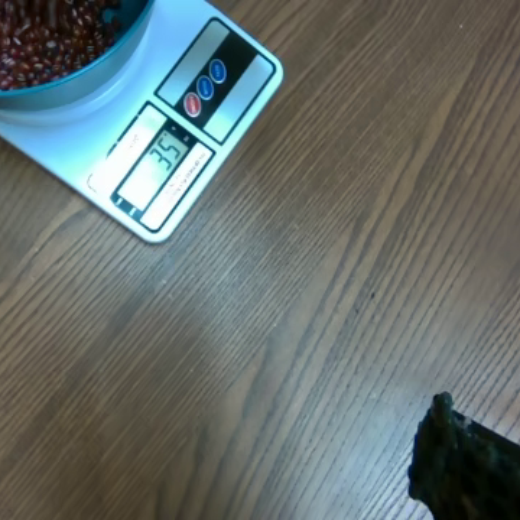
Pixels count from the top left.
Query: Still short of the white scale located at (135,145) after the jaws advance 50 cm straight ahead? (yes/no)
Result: no
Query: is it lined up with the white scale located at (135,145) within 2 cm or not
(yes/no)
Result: no
